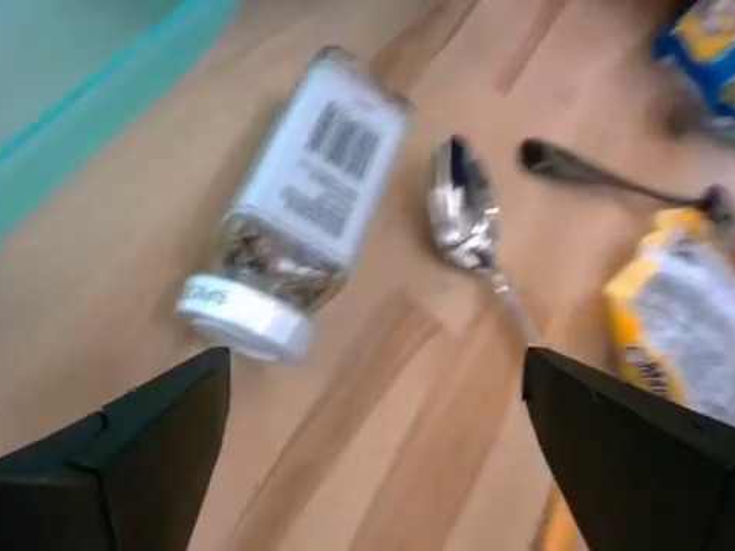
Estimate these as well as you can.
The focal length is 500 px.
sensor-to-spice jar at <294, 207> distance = 0.155 m
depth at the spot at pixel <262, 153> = 0.162 m
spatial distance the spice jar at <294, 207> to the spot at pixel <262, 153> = 0.023 m
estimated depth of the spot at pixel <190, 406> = 0.081 m
